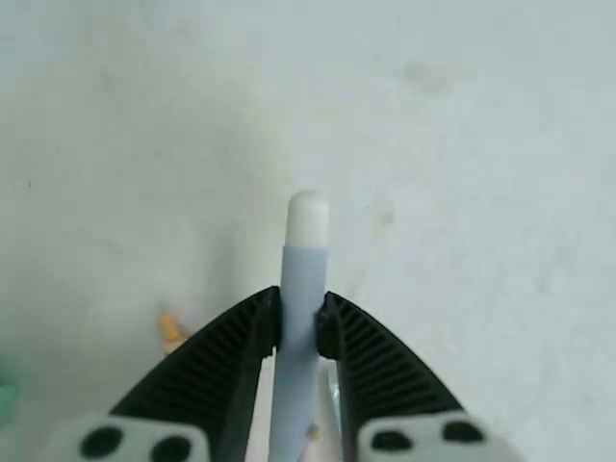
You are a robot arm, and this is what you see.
> The pale blue pen at [301, 269] or the spot at pixel [94, 424]: which one is farther away from the camera? Use a full sentence.
Given the pale blue pen at [301, 269] and the spot at pixel [94, 424], the farther one from the lens is the pale blue pen at [301, 269].
> Going by depth from the camera, is the spot at pixel [523, 218] the nearer one relative to the spot at pixel [291, 408]?
no
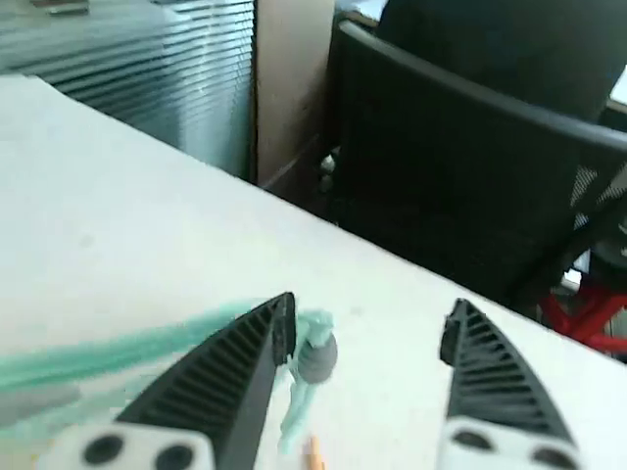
> The spot at pixel [65, 302] or the spot at pixel [157, 408]: which one is farther away from the camera? Use a full sentence.
Given the spot at pixel [65, 302] and the spot at pixel [157, 408], the farther one from the lens is the spot at pixel [65, 302].
> Going by depth from the camera, is the black chair at [460, 166] the nearer one relative to the spot at pixel [251, 178]?
yes
